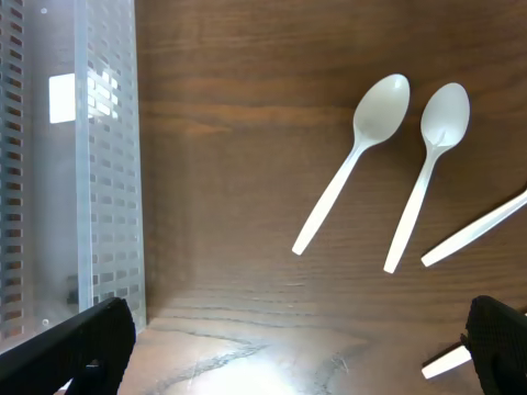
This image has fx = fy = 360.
(1) you're the gripper. is the white spoon at (380, 111) less than 56 centimeters from your fingertips? Reply YES or NO.
Solution: YES
